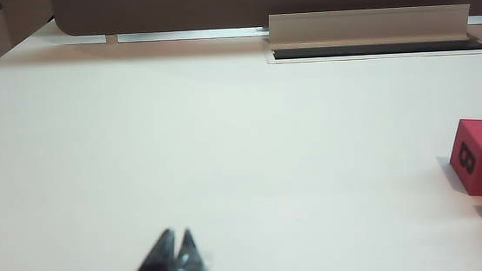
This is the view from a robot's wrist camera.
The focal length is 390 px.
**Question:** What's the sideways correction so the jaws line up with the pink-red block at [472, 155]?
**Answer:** right by 231 millimeters

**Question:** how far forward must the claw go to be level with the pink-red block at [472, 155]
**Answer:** 211 millimeters

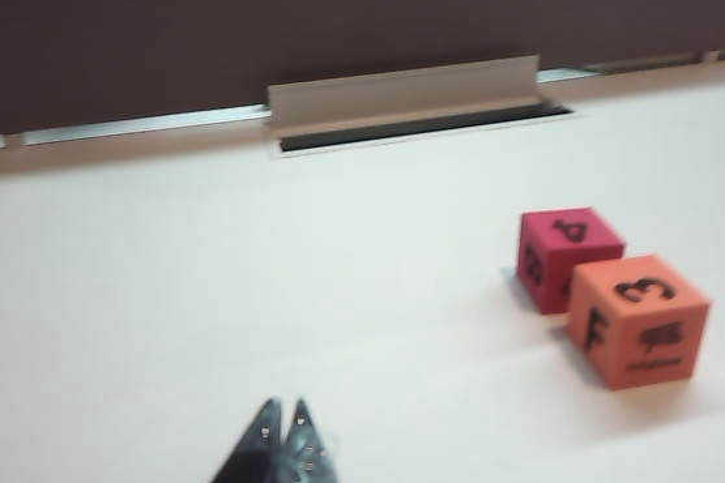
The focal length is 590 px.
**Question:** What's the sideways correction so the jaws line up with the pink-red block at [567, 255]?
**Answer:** right by 147 millimeters

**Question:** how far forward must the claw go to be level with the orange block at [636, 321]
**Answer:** 175 millimeters

